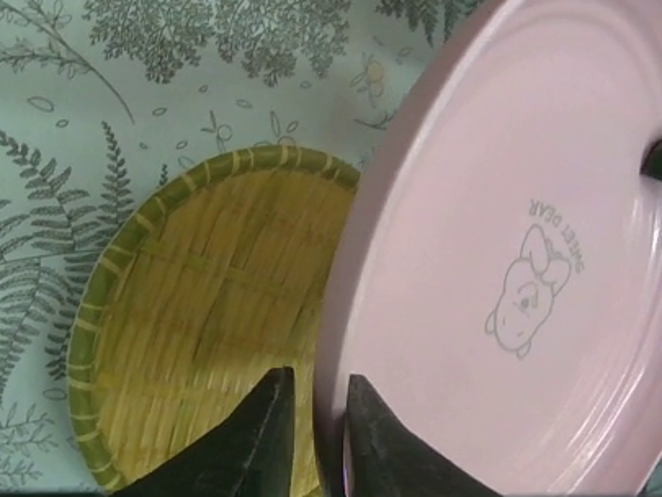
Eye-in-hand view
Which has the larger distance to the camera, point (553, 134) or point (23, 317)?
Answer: Point (23, 317).
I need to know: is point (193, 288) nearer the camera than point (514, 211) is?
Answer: No.
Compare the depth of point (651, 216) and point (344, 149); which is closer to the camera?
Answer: Point (651, 216).
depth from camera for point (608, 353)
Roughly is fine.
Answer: 9 inches.
